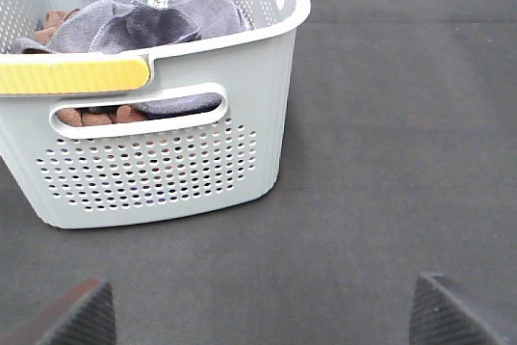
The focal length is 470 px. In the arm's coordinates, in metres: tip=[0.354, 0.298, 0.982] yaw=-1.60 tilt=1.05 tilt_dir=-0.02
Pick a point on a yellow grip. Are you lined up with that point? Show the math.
Yellow grip: pixel (47, 74)
Where the gripper would land, going straight down: below the picture
Gap right in the picture ≈ -0.129 m
Gap up in the picture ≈ 0.183 m
Picture right, in the arm's axes = (cos(yaw), sin(yaw)) = (cos(-1.60), sin(-1.60)) = (-0.029, -1.000)
Picture up, in the arm's axes = (-sin(yaw), cos(yaw)) = (1.000, -0.029)
Move = gap right * picture right + gap up * picture up = -0.129 * (-0.029, -1.000) + 0.183 * (1.000, -0.029) = (0.187, 0.124) m
Goal = tip + move = (0.354, 0.298) + (0.187, 0.124) = (0.541, 0.422) m
Length of the move = sqrt(0.187^2 + 0.124^2) = 0.224 m
Lined up (within 0.02 m)? 0.224 >= 0.02, so no
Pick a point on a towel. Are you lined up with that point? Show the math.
Towel: pixel (139, 22)
Where the gripper would land, going straight down: below the picture
Gap right in the picture ≈ -0.122 m
Gap up in the picture ≈ 0.378 m
Picture right, in the arm's axes = (cos(yaw), sin(yaw)) = (cos(-1.60), sin(-1.60)) = (-0.029, -1.000)
Picture up, in the arm's axes = (-sin(yaw), cos(yaw)) = (1.000, -0.029)
Move = gap right * picture right + gap up * picture up = -0.122 * (-0.029, -1.000) + 0.378 * (1.000, -0.029) = (0.382, 0.111) m
Goal = tip + move = (0.354, 0.298) + (0.382, 0.111) = (0.736, 0.409) m
Length of the move = sqrt(0.382^2 + 0.111^2) = 0.398 m
Lined up (within 0.02 m)? 0.398 >= 0.02, so no
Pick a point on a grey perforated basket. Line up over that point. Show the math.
Grey perforated basket: pixel (162, 167)
Where the gripper would land, going straight down: below the picture
Gap right in the picture ≈ -0.079 m
Gap up in the picture ≈ 0.202 m
Picture right, in the arm's axes = (cos(yaw), sin(yaw)) = (cos(-1.60), sin(-1.60)) = (-0.029, -1.000)
Picture up, in the arm's axes = (-sin(yaw), cos(yaw)) = (1.000, -0.029)
Move = gap right * picture right + gap up * picture up = -0.079 * (-0.029, -1.000) + 0.202 * (1.000, -0.029) = (0.204, 0.073) m
Goal = tip + move = (0.354, 0.298) + (0.204, 0.073) = (0.558, 0.371) m
Length of the move = sqrt(0.204^2 + 0.073^2) = 0.217 m
Already lined up (within 0.02 m)? 0.217 >= 0.02, so no
